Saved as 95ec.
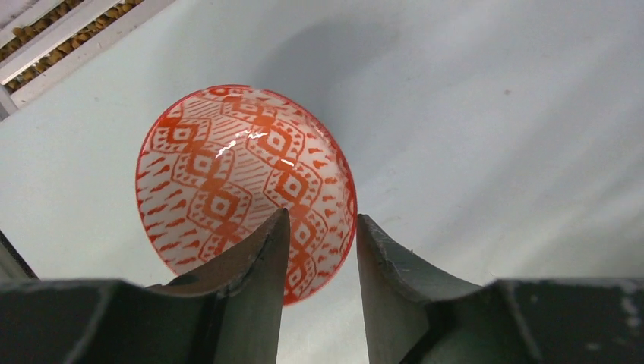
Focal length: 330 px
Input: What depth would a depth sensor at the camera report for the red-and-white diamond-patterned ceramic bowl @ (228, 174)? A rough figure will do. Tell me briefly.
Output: Estimated at 157 mm.
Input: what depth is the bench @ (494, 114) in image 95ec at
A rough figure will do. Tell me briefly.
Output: Depth: 195 mm.
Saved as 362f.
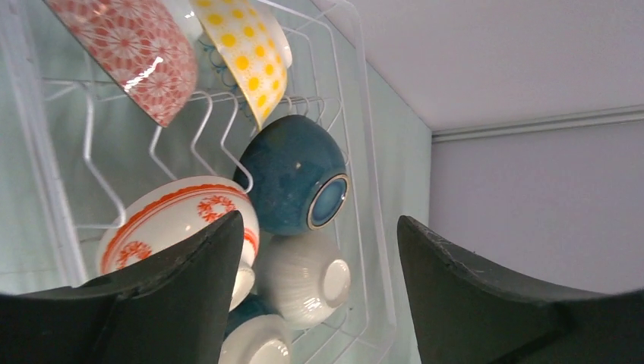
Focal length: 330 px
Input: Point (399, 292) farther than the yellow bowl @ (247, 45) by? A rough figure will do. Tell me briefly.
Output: 482 mm behind.
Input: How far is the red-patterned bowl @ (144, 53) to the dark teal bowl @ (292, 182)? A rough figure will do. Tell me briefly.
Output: About 146 mm.
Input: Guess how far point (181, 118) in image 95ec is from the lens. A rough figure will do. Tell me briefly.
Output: Depth: 152 mm.
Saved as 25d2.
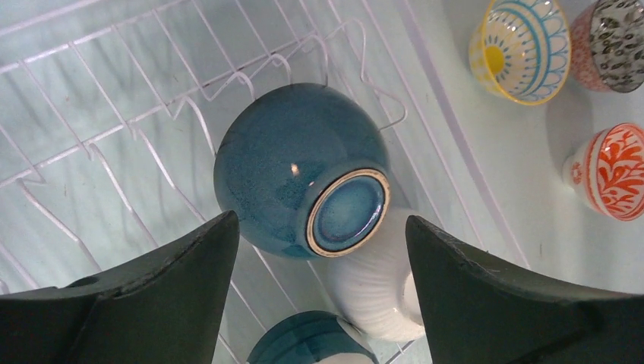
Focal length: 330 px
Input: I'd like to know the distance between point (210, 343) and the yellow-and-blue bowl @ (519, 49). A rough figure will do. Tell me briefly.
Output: About 423 mm, straight-line.
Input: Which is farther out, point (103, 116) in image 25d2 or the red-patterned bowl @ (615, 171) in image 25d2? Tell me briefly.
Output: The red-patterned bowl @ (615, 171) in image 25d2, I'd say.
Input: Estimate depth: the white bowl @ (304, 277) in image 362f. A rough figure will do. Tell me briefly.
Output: Estimated at 333 mm.
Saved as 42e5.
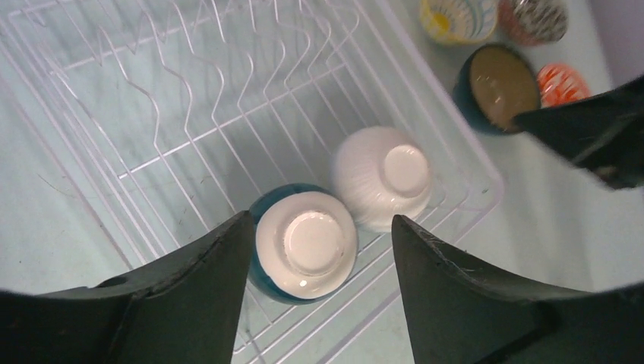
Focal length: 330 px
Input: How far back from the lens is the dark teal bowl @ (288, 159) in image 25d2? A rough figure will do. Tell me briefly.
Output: About 178 mm from the camera.
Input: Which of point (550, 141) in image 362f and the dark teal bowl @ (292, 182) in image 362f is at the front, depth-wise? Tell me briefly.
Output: Looks like the dark teal bowl @ (292, 182) in image 362f.
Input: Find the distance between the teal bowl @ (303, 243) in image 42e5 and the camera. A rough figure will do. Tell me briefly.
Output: Somewhere near 270 mm.
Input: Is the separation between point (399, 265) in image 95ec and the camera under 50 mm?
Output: no
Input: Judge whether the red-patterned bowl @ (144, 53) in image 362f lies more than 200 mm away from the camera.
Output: no
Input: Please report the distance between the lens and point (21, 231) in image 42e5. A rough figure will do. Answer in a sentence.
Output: Point (21, 231) in image 42e5 sits about 278 mm away.
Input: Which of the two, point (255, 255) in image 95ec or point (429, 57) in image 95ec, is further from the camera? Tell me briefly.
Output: Farther: point (429, 57) in image 95ec
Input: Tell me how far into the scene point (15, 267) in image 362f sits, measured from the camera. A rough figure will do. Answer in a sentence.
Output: Its depth is about 213 mm.
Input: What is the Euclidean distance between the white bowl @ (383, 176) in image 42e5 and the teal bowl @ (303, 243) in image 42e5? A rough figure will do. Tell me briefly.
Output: Roughly 100 mm in a straight line.
